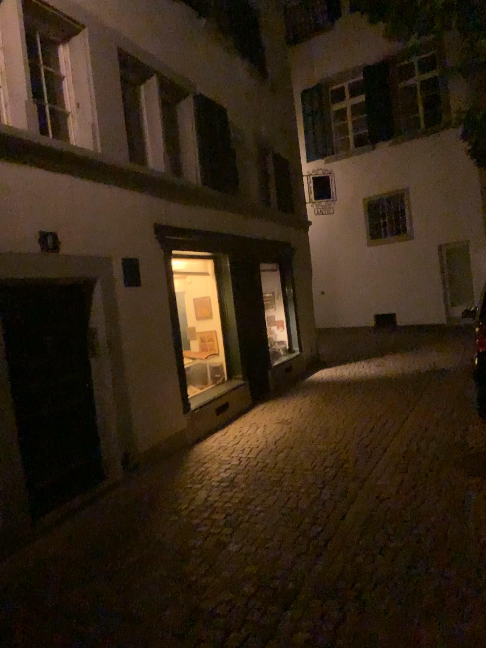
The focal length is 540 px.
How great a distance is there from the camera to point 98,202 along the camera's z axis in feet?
16.1

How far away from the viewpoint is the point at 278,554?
3.36 m

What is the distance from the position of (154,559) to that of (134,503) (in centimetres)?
99

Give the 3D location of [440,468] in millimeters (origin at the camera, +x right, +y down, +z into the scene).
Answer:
(1641, 1251, 4445)

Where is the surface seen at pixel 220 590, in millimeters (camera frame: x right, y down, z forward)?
(-121, 1528, 3012)

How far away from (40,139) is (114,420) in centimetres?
251

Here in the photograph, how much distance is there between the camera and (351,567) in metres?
3.11

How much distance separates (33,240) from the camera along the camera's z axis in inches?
162

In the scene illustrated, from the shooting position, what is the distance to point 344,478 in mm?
4496

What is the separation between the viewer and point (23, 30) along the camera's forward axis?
441cm

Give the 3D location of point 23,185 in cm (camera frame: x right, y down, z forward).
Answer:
(-165, -99, 405)

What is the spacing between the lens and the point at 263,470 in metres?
4.83

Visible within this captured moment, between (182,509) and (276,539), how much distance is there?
0.93m

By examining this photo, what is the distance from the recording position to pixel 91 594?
305cm

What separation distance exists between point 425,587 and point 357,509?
1095mm

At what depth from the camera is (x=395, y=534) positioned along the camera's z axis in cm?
344
